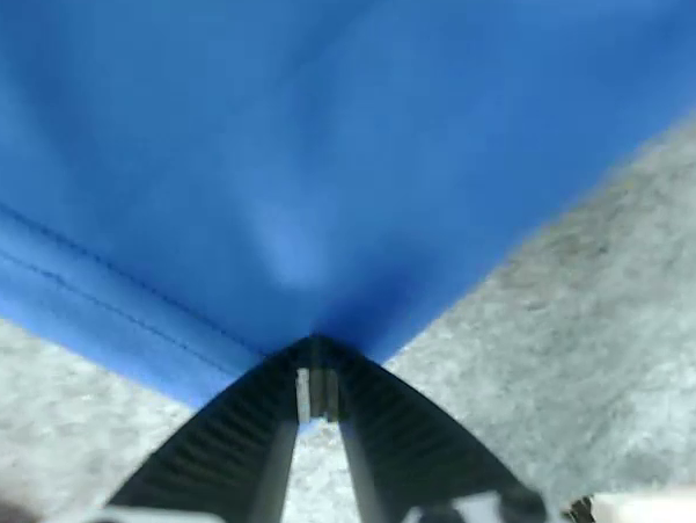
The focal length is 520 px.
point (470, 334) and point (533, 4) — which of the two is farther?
point (470, 334)

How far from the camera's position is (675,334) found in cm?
16.0

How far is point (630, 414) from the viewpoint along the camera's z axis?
18.0cm

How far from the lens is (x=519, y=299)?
0.141 m

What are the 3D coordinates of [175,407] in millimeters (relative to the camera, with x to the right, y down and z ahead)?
(-46, 39, 142)

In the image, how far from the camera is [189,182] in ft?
0.355

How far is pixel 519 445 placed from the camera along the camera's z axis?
0.583ft

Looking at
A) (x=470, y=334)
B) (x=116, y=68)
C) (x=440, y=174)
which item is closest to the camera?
(x=116, y=68)

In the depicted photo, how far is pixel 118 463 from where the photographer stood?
5.90 inches

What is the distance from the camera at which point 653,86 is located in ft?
0.368

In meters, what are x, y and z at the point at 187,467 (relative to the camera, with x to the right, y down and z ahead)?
(-0.027, 0.034, 0.088)

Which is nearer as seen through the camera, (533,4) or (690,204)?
(533,4)

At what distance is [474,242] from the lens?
0.128 meters

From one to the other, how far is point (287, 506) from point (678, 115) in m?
0.158

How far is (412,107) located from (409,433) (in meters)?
0.064

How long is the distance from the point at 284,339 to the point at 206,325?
0.78 inches

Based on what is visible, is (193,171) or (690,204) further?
(690,204)

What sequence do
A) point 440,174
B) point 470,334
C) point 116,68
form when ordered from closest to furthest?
point 116,68 < point 440,174 < point 470,334

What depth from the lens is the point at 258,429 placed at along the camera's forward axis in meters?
0.099

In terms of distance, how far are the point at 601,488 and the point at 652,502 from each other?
0.062ft

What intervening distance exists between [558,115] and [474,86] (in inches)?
0.83

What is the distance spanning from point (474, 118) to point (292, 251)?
0.162 ft

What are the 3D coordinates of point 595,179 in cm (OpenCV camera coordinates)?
(5.8, -1.9, 12.3)
